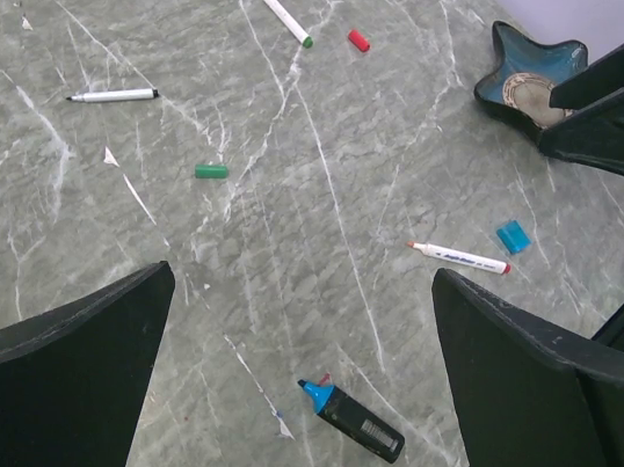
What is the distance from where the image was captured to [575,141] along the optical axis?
8.61 inches

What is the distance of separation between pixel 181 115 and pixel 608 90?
0.38 meters

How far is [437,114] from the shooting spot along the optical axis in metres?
0.55

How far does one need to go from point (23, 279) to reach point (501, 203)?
47.9 cm

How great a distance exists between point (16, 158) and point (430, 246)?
408mm

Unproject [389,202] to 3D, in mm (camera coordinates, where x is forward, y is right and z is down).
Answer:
(480, 82, -33)

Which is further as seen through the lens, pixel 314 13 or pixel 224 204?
pixel 314 13

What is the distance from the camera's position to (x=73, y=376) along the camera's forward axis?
3.69 inches

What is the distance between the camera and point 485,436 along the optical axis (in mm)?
103

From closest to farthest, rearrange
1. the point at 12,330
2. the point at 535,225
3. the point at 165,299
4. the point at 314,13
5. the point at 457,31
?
the point at 12,330 < the point at 165,299 < the point at 535,225 < the point at 314,13 < the point at 457,31

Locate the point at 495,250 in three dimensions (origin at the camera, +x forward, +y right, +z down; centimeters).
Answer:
(48.1, 19.7, 1.9)

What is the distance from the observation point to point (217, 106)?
490mm

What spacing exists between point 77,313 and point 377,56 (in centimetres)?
54.7

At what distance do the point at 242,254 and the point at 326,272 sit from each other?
80 mm

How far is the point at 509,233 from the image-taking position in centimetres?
48.1

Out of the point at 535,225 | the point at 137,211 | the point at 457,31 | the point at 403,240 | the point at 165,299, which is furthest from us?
the point at 457,31

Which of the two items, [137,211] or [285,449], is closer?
[285,449]

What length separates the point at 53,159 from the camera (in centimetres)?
42.8

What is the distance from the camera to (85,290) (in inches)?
15.15

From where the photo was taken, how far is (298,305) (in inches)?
16.32

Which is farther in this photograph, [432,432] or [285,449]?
[432,432]

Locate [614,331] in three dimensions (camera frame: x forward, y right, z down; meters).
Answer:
(0.466, 0.315, 0.103)

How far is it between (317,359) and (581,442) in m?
0.34
